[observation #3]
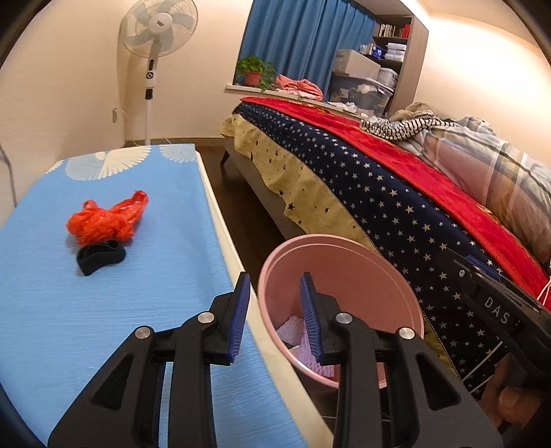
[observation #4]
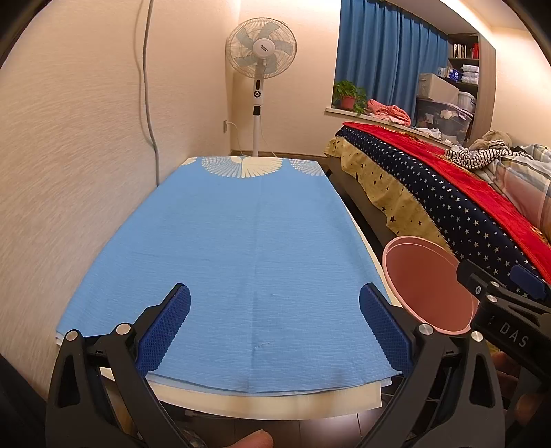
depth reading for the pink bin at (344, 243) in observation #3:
35cm
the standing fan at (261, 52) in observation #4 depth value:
94cm
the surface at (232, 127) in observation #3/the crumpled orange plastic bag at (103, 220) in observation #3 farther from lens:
the surface at (232, 127) in observation #3
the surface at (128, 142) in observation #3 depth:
116cm
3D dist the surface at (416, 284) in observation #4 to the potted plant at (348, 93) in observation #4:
176cm
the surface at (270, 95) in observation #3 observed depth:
145cm
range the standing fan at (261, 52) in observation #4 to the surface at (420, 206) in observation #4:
117cm
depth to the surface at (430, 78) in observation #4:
147cm
